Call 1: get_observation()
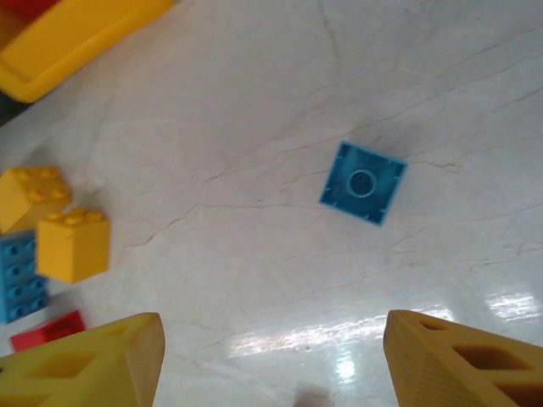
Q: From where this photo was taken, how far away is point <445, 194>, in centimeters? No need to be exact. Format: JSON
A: {"result_cm": 16}
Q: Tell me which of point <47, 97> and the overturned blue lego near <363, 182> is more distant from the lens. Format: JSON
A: {"result": "point <47, 97>"}
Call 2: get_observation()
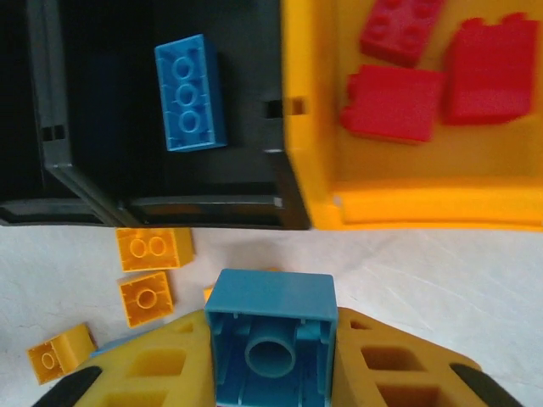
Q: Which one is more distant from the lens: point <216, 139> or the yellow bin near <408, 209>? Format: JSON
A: {"result": "point <216, 139>"}
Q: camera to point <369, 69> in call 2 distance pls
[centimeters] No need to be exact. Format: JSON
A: {"result_cm": 16}
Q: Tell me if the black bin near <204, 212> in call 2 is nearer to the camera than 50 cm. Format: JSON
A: {"result": true}
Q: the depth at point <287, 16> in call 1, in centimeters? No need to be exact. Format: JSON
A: {"result_cm": 18}
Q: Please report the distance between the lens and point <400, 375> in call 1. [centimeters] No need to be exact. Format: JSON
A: {"result_cm": 8}
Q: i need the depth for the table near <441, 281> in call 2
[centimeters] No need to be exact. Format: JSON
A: {"result_cm": 19}
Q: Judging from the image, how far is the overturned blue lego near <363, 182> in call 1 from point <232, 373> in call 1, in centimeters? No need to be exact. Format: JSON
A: {"result_cm": 15}
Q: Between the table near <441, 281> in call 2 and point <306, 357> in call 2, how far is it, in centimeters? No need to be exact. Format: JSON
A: {"result_cm": 13}
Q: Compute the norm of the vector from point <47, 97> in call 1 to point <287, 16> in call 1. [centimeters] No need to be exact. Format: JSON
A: {"result_cm": 19}
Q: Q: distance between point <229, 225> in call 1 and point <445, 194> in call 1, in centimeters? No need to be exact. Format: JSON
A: {"result_cm": 12}
